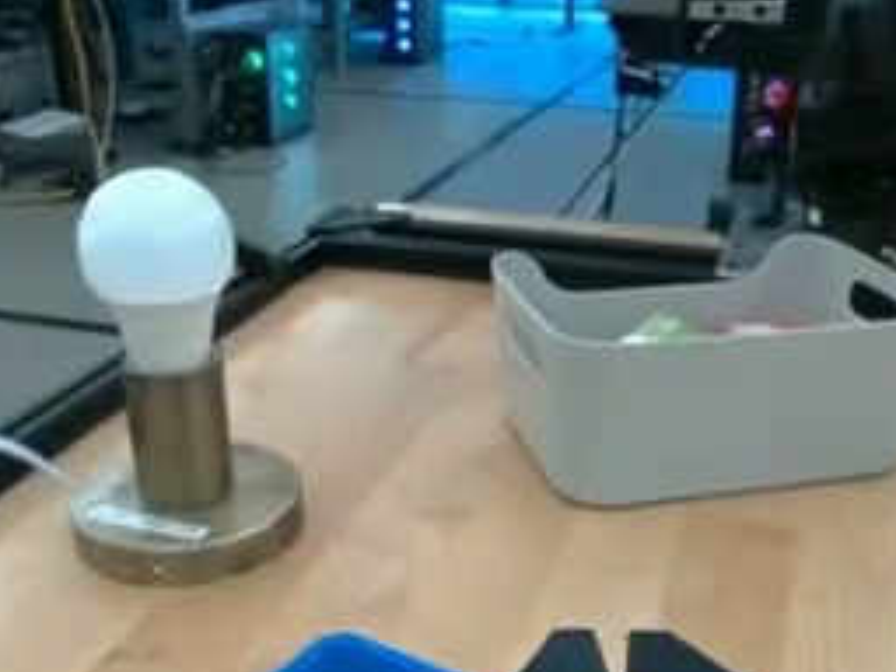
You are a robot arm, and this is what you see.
Is the white bulb narrow enough for fingers limited to a 0.03 metres opening? Yes or no? no
Which way, right or left, should the white bulb be shifted to be centred horizontally in the image? right
